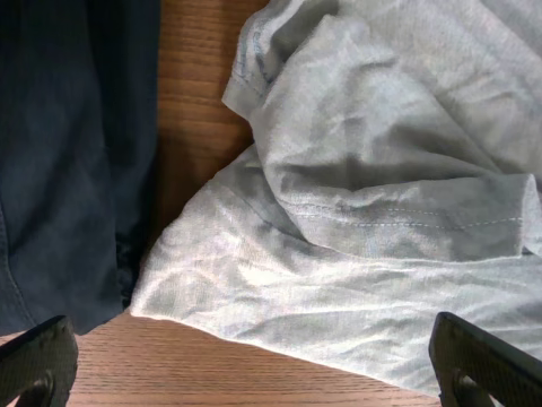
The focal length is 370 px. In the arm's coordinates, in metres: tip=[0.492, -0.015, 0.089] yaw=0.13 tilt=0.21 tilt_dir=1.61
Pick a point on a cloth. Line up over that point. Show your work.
Cloth: pixel (414, 199)
Where the gripper would land: (251, 245)
Gap right in the picture ~ 0.070 m
Gap up in the picture ~ 0.020 m
Picture right, in the arm's axes = (cos(yaw), sin(yaw)) = (cos(0.13), sin(0.13)) = (0.992, 0.130)
Picture up, in the arm's axes = (-sin(yaw), cos(yaw)) = (-0.130, 0.992)
Move = gap right * picture right + gap up * picture up = 0.070 * (0.992, 0.130) + 0.020 * (-0.130, 0.992) = (0.067, 0.029) m
Goal = tip + move = (0.492, -0.015) + (0.067, 0.029) = (0.559, 0.014) m
Length of the move = sqrt(0.067**2 + 0.029**2) = 0.073 m
Lined up already (within 0.02 m)? 0.073 >= 0.02, so no
